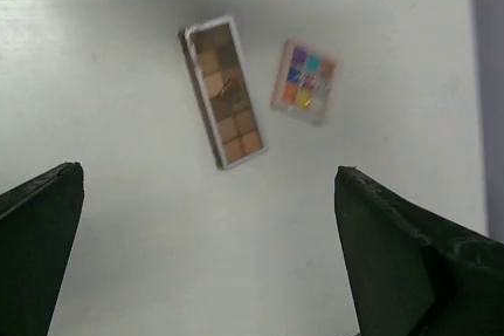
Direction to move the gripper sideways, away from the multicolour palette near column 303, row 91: left.
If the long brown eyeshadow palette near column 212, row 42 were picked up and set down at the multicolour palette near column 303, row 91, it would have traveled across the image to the right.
